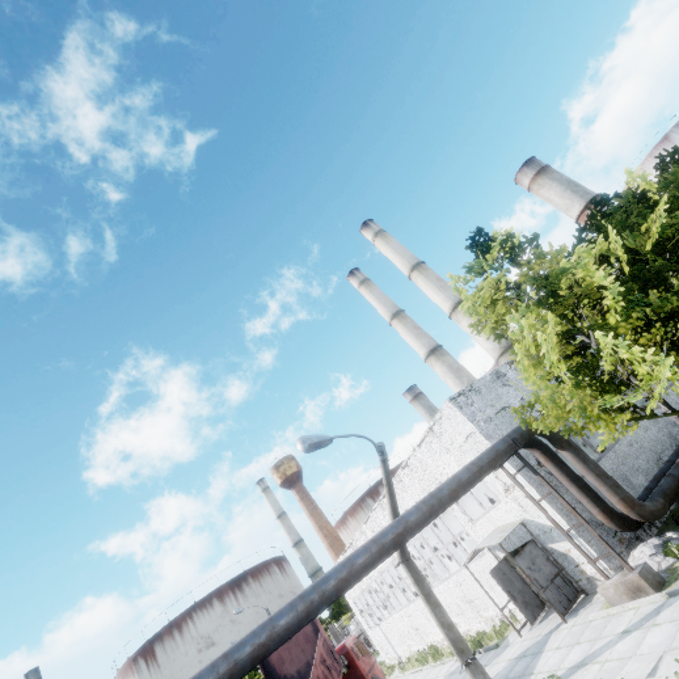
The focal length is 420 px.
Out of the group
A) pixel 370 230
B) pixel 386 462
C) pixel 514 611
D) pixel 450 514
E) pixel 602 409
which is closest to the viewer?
pixel 602 409

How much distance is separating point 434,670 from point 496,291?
2030 cm

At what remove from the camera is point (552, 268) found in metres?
12.5

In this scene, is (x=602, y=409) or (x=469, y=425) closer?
(x=602, y=409)

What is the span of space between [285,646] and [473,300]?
1663 centimetres

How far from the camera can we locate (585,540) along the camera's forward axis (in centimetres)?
1423

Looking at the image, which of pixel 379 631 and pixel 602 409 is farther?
pixel 379 631

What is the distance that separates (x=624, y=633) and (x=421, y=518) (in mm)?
5695

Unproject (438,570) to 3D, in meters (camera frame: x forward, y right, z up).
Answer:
(37.88, 8.97, -20.78)

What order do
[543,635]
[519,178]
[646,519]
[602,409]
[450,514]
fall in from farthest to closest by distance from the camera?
[519,178]
[450,514]
[543,635]
[646,519]
[602,409]

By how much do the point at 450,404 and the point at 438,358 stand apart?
28223 millimetres

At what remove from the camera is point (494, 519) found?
17344 millimetres

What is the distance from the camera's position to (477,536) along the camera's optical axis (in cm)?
1860

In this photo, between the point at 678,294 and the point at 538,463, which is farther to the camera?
the point at 538,463

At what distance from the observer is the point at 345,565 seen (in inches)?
401

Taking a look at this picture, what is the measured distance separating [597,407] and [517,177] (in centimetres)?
8057

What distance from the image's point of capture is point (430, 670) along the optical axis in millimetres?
22192

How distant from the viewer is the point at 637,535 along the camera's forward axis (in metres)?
14.8

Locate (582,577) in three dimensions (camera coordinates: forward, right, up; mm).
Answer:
(14756, 8533, -8308)

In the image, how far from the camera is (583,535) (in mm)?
14349

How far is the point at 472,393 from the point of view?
17646 mm

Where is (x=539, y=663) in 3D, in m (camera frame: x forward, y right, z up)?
(12.92, 6.14, -9.92)

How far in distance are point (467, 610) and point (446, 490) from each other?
13.5m
